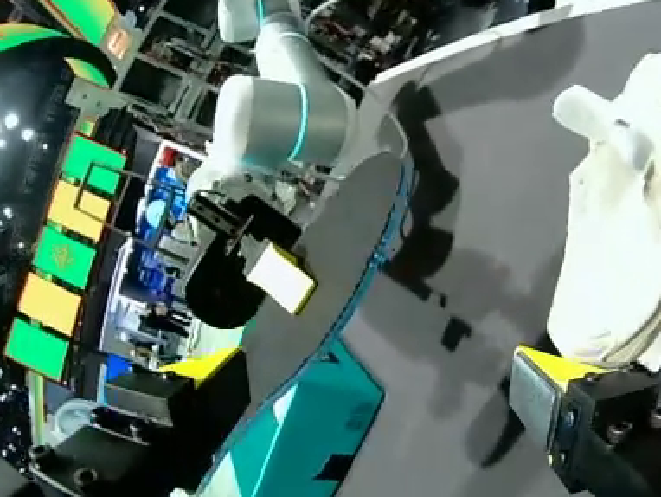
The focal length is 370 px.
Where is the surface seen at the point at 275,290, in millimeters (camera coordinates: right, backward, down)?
(-30, -201, 23)

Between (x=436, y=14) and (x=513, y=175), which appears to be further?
(x=436, y=14)

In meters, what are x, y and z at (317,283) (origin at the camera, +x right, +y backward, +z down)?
(-0.007, -0.192, 0.018)

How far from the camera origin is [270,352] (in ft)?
0.63

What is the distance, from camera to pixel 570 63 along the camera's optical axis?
0.35m

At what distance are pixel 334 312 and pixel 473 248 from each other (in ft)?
1.08

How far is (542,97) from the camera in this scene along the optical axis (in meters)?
0.39

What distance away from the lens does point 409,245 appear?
574 mm

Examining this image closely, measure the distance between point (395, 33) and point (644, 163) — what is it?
10.119 feet

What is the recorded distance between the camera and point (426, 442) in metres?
0.40

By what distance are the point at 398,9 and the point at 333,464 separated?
3.13 meters

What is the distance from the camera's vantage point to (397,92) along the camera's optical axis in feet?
2.70

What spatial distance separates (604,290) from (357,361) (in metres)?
0.46

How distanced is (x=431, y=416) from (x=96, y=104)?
6268 mm

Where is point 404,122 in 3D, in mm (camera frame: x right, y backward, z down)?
(151, -736, -269)

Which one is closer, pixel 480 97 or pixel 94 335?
pixel 480 97

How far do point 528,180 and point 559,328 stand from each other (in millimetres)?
246

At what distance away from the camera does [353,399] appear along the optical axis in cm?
48.7

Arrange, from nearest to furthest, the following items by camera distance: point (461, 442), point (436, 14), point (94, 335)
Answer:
1. point (461, 442)
2. point (436, 14)
3. point (94, 335)

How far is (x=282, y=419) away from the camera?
458mm

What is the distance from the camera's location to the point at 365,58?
257.8 cm

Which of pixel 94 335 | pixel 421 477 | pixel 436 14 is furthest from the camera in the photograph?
pixel 94 335

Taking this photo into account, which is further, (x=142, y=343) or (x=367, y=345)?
(x=142, y=343)
